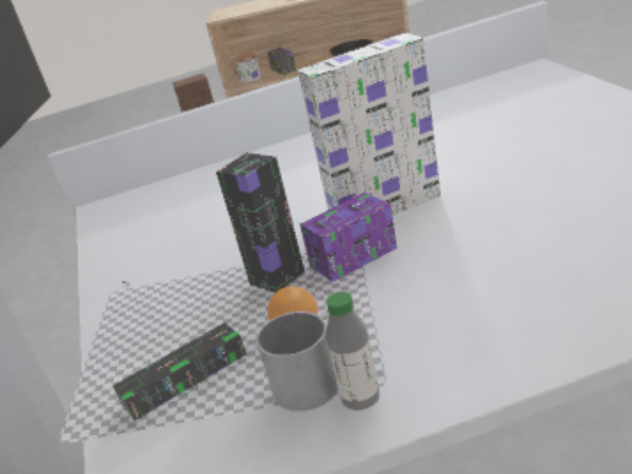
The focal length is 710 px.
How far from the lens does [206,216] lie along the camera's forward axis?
1.414m

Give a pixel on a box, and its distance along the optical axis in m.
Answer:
[179,370], 0.934 m

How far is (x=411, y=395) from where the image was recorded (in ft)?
2.819

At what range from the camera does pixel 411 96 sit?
3.885 feet

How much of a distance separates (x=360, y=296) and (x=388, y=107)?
32.0 cm

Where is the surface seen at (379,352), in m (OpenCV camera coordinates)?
(0.085, 0.154, 0.941)

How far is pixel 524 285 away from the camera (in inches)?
39.68

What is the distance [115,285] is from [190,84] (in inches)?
59.49

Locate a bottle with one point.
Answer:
[351, 354]

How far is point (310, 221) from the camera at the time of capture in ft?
3.687

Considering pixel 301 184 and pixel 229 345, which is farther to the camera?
pixel 301 184

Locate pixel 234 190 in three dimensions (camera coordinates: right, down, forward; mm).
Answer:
(-119, -68, 1051)

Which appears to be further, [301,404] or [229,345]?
[229,345]

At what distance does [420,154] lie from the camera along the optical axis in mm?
1234

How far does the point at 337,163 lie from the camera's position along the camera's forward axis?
3.861 feet

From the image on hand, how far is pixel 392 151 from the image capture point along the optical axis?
1.209m

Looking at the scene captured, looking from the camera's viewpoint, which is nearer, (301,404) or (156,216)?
(301,404)

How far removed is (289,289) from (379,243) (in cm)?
20.7

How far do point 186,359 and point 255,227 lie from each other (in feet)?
0.757
